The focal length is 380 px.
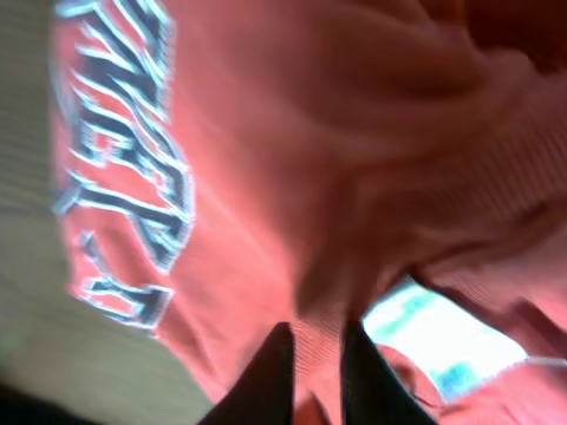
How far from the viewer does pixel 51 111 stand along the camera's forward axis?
18.6 centimetres

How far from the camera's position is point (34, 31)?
16.9 cm

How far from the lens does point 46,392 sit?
1.052ft

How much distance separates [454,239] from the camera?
0.368ft

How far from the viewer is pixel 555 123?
97mm

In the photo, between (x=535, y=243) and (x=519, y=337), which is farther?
(x=519, y=337)

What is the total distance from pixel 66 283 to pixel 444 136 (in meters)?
0.235

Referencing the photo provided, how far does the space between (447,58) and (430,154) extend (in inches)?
1.05

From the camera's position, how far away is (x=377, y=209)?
0.117 m

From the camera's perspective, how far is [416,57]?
10.5 centimetres

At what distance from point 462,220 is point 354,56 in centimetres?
5.8

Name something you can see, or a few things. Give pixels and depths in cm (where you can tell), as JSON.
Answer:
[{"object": "lettering", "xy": [119, 188]}, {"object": "white neck tag", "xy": [438, 342], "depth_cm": 12.8}, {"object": "T-shirt", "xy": [332, 154]}]

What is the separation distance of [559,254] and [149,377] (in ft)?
0.849

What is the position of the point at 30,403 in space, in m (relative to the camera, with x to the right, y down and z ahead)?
(-0.209, 0.158, 0.336)

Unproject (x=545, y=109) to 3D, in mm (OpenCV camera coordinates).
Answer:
(71, -28, 98)

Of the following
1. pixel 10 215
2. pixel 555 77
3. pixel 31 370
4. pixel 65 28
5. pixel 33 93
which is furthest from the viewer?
pixel 31 370

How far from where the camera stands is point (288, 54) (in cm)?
11.3

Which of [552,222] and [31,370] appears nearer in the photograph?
[552,222]
